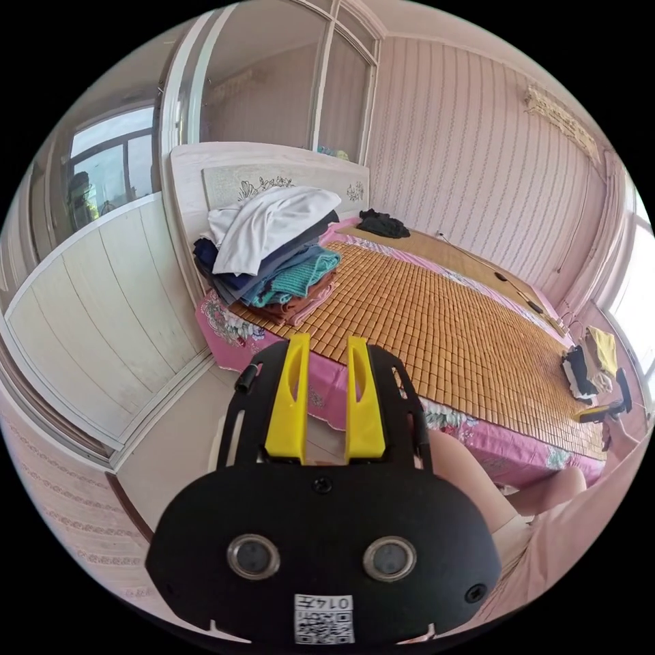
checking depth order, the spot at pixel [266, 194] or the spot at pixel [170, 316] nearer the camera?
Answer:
the spot at pixel [266, 194]
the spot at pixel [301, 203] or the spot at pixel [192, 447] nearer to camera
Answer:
the spot at pixel [301, 203]
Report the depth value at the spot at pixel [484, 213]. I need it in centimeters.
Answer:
140.5 centimeters
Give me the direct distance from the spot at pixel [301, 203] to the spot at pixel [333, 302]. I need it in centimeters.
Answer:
35.7 centimeters
